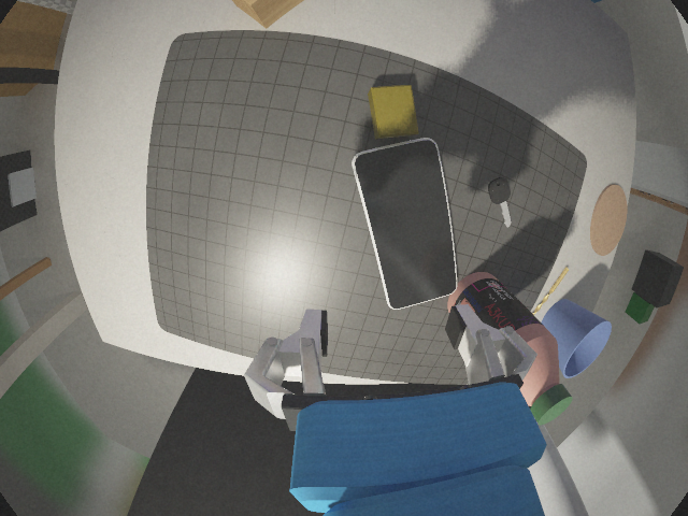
the phone at column 409, row 220 observed depth: 212mm
the bottle at column 517, row 316 or the cup at column 572, row 333 farther away: the cup
the coaster at column 608, row 219 distance from viewpoint: 214mm
measured depth of the block at column 392, row 111: 163mm
